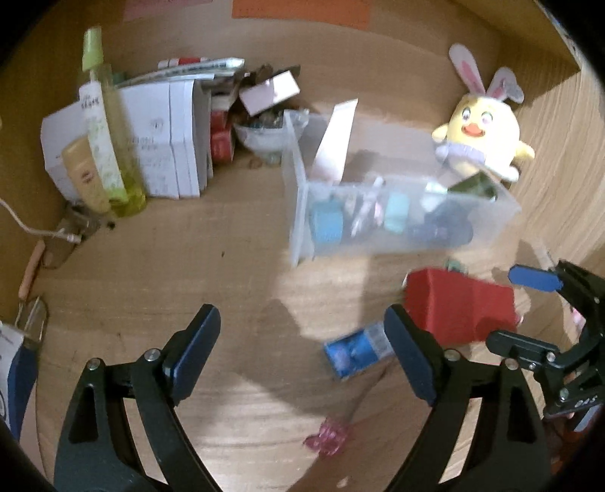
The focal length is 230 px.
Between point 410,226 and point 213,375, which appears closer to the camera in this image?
point 213,375

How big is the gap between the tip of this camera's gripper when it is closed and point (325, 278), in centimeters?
5.9

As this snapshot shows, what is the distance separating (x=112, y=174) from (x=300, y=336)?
236mm

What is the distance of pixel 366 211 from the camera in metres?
0.158

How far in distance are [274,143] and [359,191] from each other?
0.176 m

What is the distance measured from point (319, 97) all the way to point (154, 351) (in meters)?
0.388

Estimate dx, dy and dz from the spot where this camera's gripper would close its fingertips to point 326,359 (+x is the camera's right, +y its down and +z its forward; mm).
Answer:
(17, 41, 9)

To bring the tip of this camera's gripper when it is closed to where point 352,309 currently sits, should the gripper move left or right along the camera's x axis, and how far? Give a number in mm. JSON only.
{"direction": "right", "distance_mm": 38}

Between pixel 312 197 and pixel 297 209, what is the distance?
1.3 cm

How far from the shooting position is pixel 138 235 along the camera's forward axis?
7.70 inches

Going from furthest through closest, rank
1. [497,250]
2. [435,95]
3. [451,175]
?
[435,95]
[451,175]
[497,250]

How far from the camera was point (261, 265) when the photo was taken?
0.188 m

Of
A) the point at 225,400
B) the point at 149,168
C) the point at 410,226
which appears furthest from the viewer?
the point at 149,168

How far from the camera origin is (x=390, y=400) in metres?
0.120

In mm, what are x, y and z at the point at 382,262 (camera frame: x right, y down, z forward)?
(72, 16, 201)

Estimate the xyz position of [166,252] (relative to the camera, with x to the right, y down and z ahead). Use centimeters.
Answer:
(-12.4, 0.7, 18.6)

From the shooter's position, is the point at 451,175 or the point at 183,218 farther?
the point at 451,175

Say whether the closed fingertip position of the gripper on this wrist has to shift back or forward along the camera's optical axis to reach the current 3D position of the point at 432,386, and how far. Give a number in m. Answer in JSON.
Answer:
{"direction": "back", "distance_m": 0.074}

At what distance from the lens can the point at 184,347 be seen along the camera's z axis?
72mm

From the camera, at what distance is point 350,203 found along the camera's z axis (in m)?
0.149

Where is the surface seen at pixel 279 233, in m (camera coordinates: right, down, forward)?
(-0.021, -0.010, 0.214)

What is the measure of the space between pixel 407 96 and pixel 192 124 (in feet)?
1.211

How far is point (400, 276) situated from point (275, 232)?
12.1 centimetres

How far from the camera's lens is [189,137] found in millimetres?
186

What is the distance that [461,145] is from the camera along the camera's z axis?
0.961 feet

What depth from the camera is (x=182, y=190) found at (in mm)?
230

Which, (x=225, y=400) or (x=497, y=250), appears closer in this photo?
(x=225, y=400)
